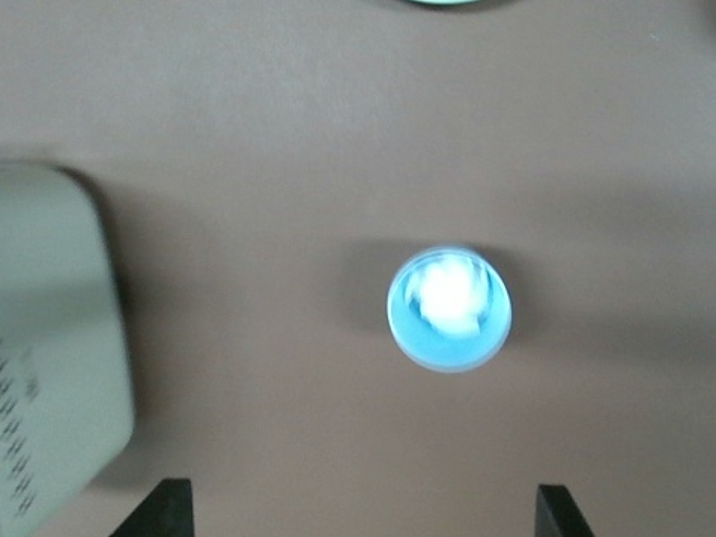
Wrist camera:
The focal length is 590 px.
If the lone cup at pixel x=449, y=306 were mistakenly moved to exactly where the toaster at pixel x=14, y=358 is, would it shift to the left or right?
left
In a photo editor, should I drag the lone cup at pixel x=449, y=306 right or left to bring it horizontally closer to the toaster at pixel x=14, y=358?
left
